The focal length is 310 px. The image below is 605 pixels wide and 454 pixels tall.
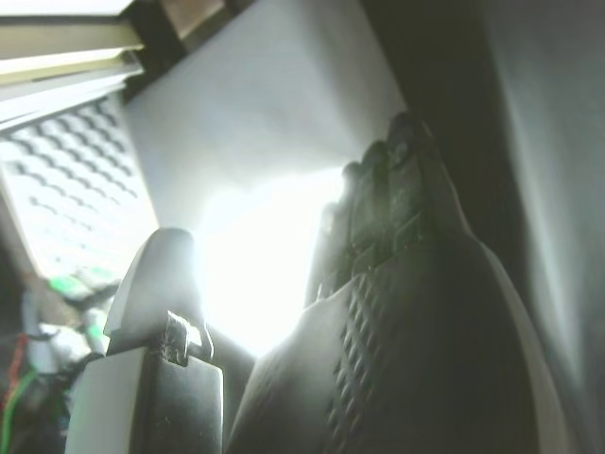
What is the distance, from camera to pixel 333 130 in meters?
0.35

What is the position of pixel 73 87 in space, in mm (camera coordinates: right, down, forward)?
(-191, -118, 233)

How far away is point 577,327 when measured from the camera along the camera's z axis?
30.8 cm

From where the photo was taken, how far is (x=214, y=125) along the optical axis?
1.278 feet

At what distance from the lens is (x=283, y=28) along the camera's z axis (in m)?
0.31

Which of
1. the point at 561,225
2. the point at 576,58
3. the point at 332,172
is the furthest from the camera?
the point at 332,172

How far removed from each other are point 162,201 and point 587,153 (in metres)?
0.50

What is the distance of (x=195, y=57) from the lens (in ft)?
1.17

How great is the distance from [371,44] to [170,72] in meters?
0.24

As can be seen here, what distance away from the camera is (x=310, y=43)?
1.019 ft

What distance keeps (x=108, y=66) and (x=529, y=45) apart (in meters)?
0.32

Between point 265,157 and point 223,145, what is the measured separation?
0.06 meters

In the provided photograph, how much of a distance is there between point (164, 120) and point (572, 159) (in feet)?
1.45

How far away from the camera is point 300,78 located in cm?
33.1

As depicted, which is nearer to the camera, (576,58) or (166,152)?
(576,58)

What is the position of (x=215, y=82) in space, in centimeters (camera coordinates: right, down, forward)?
(-12.7, -18.5, 36.3)

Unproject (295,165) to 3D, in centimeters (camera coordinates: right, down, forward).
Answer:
(-3.5, -9.5, 38.6)

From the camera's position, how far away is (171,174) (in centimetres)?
44.4

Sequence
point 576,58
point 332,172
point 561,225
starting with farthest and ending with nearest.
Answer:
point 332,172 → point 561,225 → point 576,58

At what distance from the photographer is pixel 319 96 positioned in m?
0.34

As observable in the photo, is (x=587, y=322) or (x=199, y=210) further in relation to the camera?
(x=199, y=210)

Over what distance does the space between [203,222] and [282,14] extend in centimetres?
29.5

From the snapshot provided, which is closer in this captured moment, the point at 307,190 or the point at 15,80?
the point at 15,80
